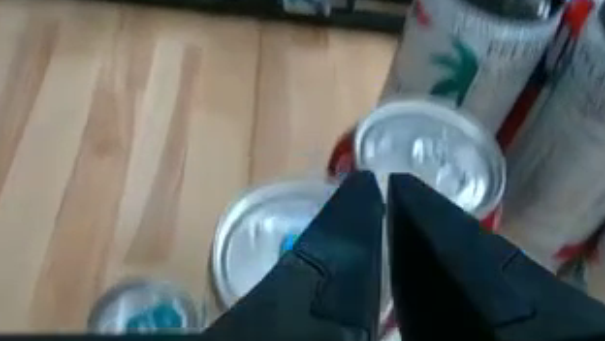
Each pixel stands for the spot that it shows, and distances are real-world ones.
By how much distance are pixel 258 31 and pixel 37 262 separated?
305 millimetres

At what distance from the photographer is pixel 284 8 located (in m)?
0.642

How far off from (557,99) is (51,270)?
362 mm

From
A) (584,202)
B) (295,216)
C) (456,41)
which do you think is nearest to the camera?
(295,216)

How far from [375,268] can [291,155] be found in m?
0.478

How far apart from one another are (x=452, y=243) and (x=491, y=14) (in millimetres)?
170

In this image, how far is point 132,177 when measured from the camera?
1.687 ft

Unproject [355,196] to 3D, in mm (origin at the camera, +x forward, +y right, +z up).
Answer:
(94, 8, -4)

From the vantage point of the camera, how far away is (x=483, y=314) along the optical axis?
62mm

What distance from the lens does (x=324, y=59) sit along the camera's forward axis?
628mm

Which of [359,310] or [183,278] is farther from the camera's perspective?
[183,278]

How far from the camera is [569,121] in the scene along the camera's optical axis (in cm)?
24.5

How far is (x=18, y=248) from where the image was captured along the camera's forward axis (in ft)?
1.524

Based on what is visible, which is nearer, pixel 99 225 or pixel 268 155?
pixel 99 225

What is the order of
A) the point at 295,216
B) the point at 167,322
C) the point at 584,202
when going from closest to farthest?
the point at 295,216
the point at 584,202
the point at 167,322

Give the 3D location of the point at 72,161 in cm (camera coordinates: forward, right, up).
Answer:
(51.3, -18.1, 0.8)

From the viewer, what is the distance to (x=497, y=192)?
0.216m

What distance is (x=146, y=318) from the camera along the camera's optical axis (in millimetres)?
312

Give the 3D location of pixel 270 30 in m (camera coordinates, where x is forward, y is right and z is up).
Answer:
(0.642, -0.032, 0.145)

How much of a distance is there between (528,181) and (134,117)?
1.208 ft

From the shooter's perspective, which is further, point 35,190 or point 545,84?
point 35,190

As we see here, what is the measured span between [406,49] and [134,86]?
360mm

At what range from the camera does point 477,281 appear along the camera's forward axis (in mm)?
69
